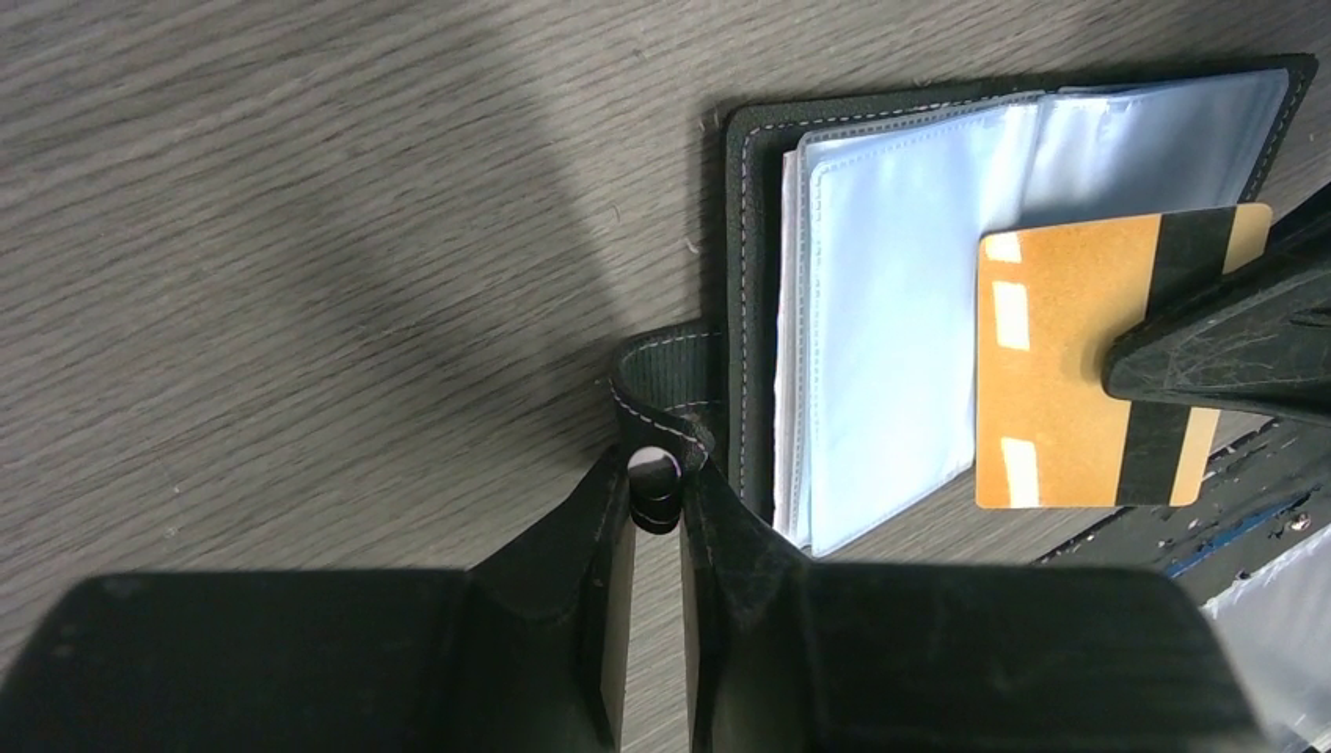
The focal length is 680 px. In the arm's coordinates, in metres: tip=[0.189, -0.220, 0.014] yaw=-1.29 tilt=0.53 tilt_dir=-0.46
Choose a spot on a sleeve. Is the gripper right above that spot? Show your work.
Sleeve: pixel (879, 312)
Going straight down, the gripper lands at: (645, 453)
Error right in the picture: about 0.048 m
Error up in the picture: about 0.032 m
Picture right, in the arm's axes = (cos(yaw), sin(yaw)) = (cos(-1.29), sin(-1.29)) = (0.277, -0.961)
Picture up, in the arm's axes = (-sin(yaw), cos(yaw)) = (0.961, 0.277)
Move = error right * picture right + error up * picture up = 0.048 * (0.277, -0.961) + 0.032 * (0.961, 0.277) = (0.044, -0.037) m
New position = tip + move = (0.189, -0.220) + (0.044, -0.037) = (0.233, -0.257) m
Length of the move = sqrt(0.044^2 + (-0.037)^2) = 0.057 m
Lined up (within 0.02 m)? 0.057 >= 0.02, so no
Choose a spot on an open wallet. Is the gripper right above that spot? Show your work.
Open wallet: pixel (751, 234)
Going straight down, the gripper lands at: (645, 453)
Error right in the picture: about 0.018 m
Error up in the picture: about 0.051 m
Picture right, in the arm's axes = (cos(yaw), sin(yaw)) = (cos(-1.29), sin(-1.29)) = (0.277, -0.961)
Picture up, in the arm's axes = (-sin(yaw), cos(yaw)) = (0.961, 0.277)
Move = error right * picture right + error up * picture up = 0.018 * (0.277, -0.961) + 0.051 * (0.961, 0.277) = (0.054, -0.003) m
New position = tip + move = (0.189, -0.220) + (0.054, -0.003) = (0.243, -0.223) m
Length of the move = sqrt(0.054^2 + (-0.003)^2) = 0.054 m
Lined up (within 0.02 m)? 0.054 >= 0.02, so no
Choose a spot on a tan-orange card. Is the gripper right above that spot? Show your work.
Tan-orange card: pixel (1055, 369)
Going straight down, the gripper lands at: (645, 453)
Error right in the picture: about 0.099 m
Error up in the picture: about 0.012 m
Picture right, in the arm's axes = (cos(yaw), sin(yaw)) = (cos(-1.29), sin(-1.29)) = (0.277, -0.961)
Picture up, in the arm's axes = (-sin(yaw), cos(yaw)) = (0.961, 0.277)
Move = error right * picture right + error up * picture up = 0.099 * (0.277, -0.961) + 0.012 * (0.961, 0.277) = (0.039, -0.092) m
New position = tip + move = (0.189, -0.220) + (0.039, -0.092) = (0.228, -0.312) m
Length of the move = sqrt(0.039^2 + (-0.092)^2) = 0.100 m
Lined up (within 0.02 m)? 0.100 >= 0.02, so no
